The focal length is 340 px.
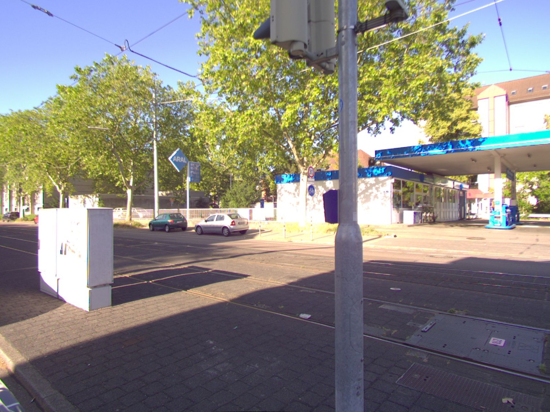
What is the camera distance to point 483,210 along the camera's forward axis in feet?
163

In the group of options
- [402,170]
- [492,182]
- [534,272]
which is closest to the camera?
[534,272]

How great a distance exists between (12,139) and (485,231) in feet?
151

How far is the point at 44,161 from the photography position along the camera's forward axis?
39487 millimetres

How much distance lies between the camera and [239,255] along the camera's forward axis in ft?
33.9

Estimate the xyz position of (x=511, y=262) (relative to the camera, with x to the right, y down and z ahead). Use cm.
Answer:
(644, 149, 973)

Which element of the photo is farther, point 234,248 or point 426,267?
point 234,248

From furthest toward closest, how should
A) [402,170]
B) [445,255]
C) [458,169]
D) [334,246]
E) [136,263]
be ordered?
[458,169]
[402,170]
[334,246]
[445,255]
[136,263]

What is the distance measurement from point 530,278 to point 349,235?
1213 centimetres

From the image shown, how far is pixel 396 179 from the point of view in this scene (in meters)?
24.1

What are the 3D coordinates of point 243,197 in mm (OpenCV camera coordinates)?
(-2899, -781, 31196)

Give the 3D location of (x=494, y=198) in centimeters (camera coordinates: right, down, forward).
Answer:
(2740, -89, 4451)

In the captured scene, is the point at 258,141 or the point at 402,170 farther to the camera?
the point at 402,170

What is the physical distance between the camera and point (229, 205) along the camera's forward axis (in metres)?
32.9

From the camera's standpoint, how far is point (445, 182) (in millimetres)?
34214

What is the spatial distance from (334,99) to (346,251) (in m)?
11.2

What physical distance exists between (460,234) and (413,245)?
4.70 metres

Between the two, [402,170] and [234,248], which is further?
[402,170]

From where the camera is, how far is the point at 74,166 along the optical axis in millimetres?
37211

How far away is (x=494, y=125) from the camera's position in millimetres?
51045

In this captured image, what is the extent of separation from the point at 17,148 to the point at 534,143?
49573mm

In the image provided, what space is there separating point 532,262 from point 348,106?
1050 centimetres

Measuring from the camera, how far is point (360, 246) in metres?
15.7
